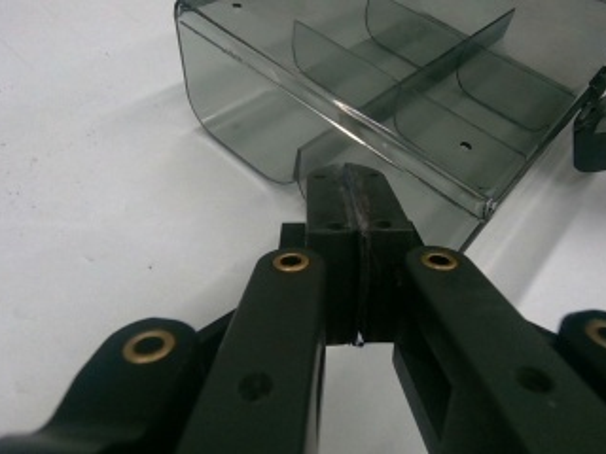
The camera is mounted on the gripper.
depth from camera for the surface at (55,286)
~128 millimetres

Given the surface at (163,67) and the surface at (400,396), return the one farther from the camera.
the surface at (163,67)

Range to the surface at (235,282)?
~136 millimetres

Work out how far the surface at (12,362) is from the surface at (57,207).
~55 millimetres

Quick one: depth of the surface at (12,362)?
~114 millimetres

